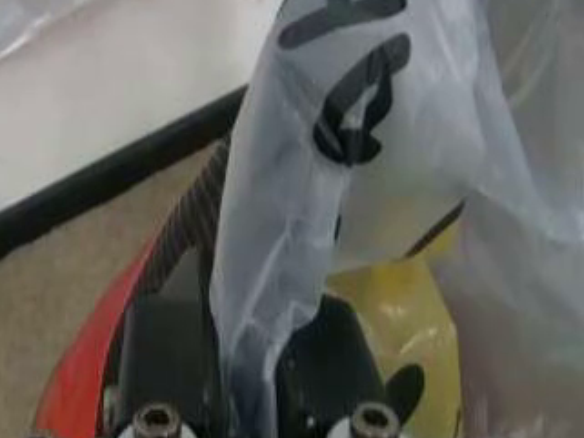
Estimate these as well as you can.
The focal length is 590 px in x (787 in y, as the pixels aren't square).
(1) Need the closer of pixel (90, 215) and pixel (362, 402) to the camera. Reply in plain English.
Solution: Pretty sure it's pixel (362, 402).
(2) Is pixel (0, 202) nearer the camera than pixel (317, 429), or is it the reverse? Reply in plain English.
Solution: It's pixel (317, 429).
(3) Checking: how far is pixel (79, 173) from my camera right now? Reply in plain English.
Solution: 595 millimeters or so.
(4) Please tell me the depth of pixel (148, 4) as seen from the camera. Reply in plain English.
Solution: Looks like 524 millimeters.
